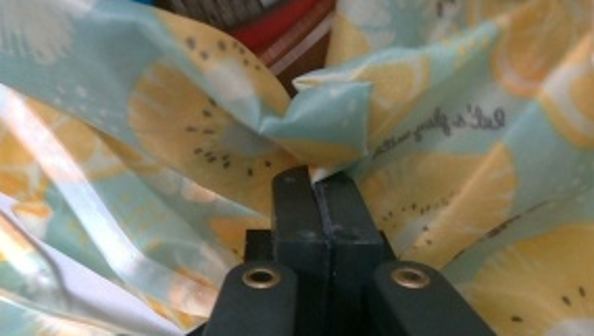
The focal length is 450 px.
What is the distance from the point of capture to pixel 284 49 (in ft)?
0.331

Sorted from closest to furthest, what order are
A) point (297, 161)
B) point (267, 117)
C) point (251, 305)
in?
1. point (251, 305)
2. point (267, 117)
3. point (297, 161)

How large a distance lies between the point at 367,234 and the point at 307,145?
0.026 metres

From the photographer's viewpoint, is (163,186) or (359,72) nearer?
(359,72)

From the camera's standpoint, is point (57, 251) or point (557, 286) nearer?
point (557, 286)

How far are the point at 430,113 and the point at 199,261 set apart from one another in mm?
75

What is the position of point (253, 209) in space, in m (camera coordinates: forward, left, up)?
(0.115, 0.011, -0.011)

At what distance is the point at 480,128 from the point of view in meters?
0.128

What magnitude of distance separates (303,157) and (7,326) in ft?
0.285

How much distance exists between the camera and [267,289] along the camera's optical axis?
0.068 metres

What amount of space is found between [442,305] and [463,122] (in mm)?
76

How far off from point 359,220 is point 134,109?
6.4cm

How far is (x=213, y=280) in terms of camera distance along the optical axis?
0.108 metres

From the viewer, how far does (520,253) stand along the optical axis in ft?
0.340

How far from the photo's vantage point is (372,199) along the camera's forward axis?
11.2 cm

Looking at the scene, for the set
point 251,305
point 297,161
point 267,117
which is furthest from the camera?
point 297,161

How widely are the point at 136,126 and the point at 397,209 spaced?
6.9 cm

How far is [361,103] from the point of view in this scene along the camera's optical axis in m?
0.095

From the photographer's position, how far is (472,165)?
126 millimetres

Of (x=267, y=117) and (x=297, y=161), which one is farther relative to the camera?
(x=297, y=161)

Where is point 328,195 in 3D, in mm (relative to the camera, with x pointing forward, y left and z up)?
(95, -6, -6)

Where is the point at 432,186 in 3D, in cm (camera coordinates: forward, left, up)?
(11.9, -3.5, -0.5)

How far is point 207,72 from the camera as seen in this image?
0.104 metres
